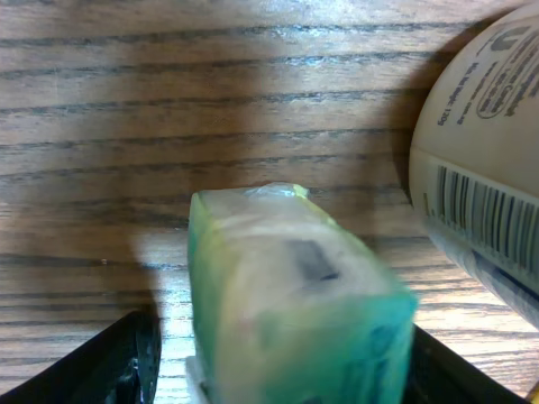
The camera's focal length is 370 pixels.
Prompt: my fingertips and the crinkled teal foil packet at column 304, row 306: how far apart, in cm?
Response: about 5 cm

